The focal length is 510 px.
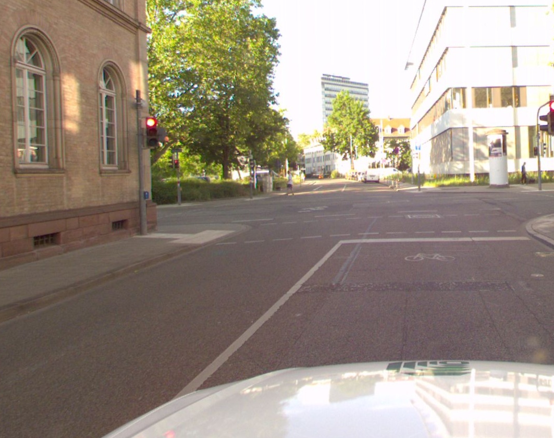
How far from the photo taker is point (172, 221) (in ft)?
70.0

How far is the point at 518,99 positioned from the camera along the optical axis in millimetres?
42443

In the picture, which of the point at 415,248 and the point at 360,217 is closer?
the point at 415,248

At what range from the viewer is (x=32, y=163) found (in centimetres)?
1195

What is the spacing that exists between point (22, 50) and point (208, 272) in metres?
6.17

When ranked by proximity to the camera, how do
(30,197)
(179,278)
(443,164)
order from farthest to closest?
(443,164) > (30,197) > (179,278)

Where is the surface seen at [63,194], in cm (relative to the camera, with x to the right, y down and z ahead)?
(-428, -61, 1265)

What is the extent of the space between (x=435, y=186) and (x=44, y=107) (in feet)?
105

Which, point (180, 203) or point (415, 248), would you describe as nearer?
point (415, 248)

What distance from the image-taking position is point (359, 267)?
26.8ft

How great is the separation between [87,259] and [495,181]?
1138 inches

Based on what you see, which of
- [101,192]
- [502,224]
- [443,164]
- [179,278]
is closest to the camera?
[179,278]

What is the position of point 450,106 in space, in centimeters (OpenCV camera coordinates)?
(1615, -1023, 4403)

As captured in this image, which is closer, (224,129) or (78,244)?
(78,244)

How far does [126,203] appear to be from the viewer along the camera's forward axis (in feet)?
50.8

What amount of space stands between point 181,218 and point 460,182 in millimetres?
23894

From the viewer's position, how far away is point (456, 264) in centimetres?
798

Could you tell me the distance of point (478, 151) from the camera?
43.5m

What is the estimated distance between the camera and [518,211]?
15692 millimetres

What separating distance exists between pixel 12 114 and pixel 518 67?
42711 mm

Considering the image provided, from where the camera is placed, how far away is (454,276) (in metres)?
7.07

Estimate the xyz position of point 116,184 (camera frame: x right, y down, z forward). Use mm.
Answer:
(-3852, -956, 14891)

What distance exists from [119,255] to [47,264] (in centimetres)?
122
